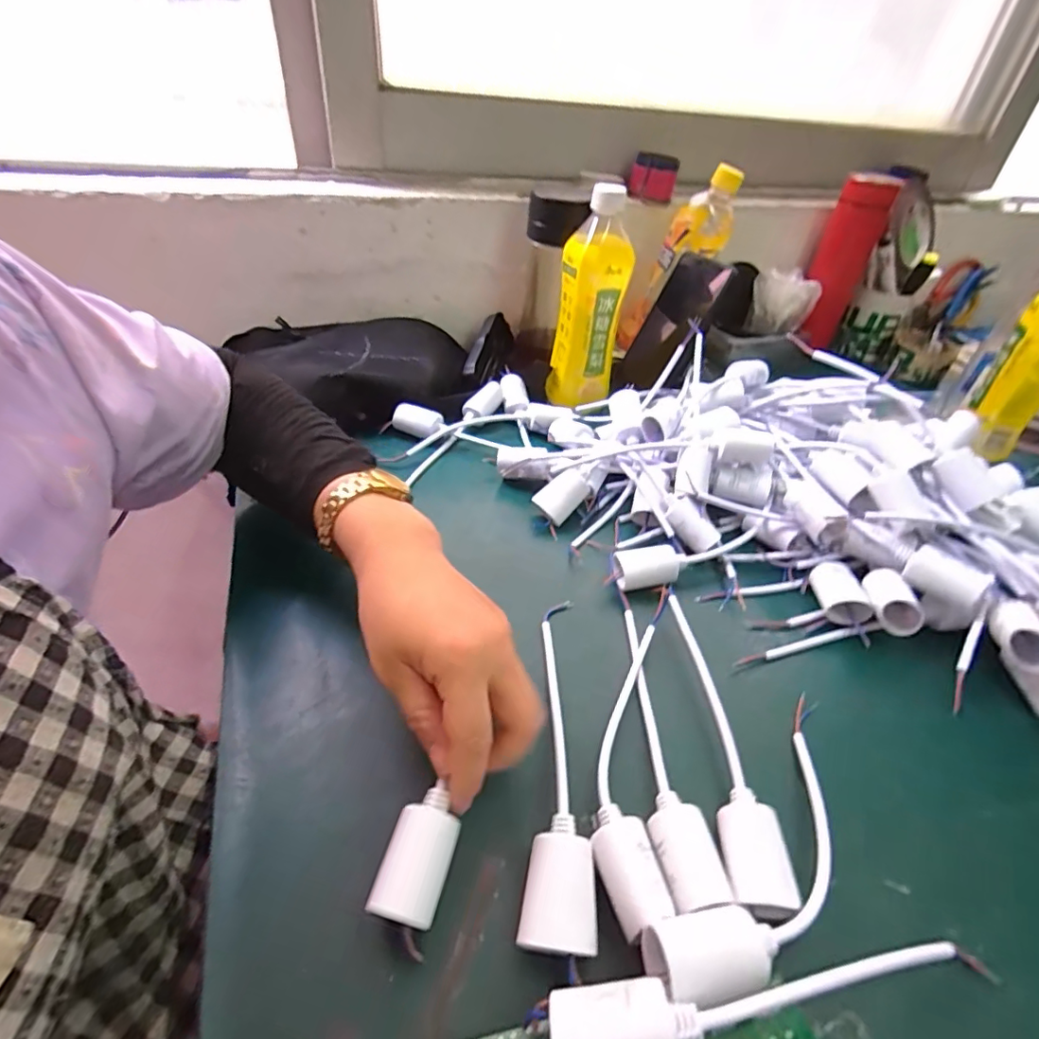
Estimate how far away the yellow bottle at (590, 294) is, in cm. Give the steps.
Endpoints: (610, 182), (577, 406)
Actual span ≈ 22.9 cm
Span in pixels = √((610 - 577)² + (406 - 182)²) = 226 px
Focal length ≈ 540 px
Depth = focal length × actual span / span in pixels = 540 × 22.9 / 226 = 54.7 cm
